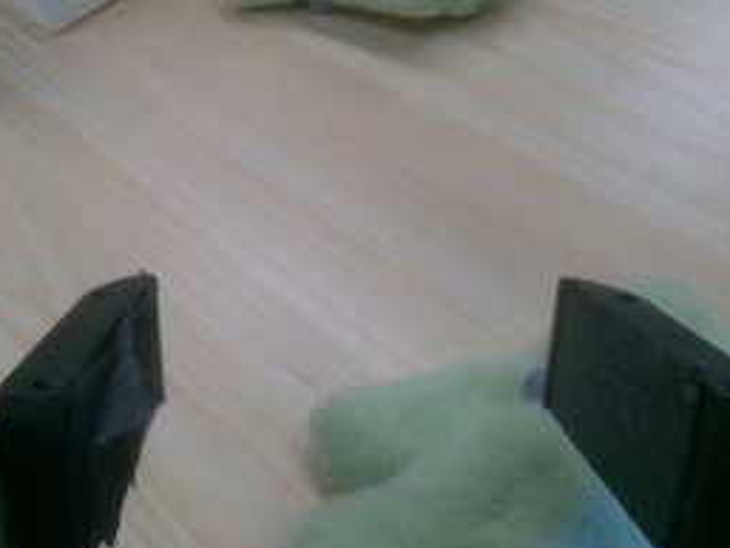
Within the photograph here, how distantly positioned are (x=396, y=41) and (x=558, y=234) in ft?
0.31

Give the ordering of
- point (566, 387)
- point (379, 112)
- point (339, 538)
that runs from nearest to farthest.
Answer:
point (566, 387)
point (339, 538)
point (379, 112)

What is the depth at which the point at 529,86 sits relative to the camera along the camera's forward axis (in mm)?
204

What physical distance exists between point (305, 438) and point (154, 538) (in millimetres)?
40

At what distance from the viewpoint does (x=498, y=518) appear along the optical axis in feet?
0.42

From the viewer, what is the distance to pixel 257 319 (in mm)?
162

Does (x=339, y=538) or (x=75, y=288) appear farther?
(x=75, y=288)

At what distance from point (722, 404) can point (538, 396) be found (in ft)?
0.25

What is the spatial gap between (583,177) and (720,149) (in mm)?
39

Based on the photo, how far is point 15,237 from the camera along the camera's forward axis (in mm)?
182

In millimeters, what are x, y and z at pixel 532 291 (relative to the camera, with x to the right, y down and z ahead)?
(42, 4, 163)

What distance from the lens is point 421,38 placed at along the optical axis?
0.22 m

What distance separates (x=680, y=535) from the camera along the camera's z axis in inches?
2.91

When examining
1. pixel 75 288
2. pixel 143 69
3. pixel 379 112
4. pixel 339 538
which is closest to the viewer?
pixel 339 538

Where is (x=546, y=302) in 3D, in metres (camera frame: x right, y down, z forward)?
(0.045, 0.007, 0.161)

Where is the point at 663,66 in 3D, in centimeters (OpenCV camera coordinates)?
(9.3, -6.5, 20.5)

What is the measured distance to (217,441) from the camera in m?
0.14

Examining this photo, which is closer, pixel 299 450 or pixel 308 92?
pixel 299 450

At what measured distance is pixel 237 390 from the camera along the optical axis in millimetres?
151

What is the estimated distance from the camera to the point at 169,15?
0.24 metres

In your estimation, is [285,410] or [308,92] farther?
[308,92]

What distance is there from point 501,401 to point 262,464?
0.184 ft

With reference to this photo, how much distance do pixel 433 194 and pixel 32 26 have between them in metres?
0.19
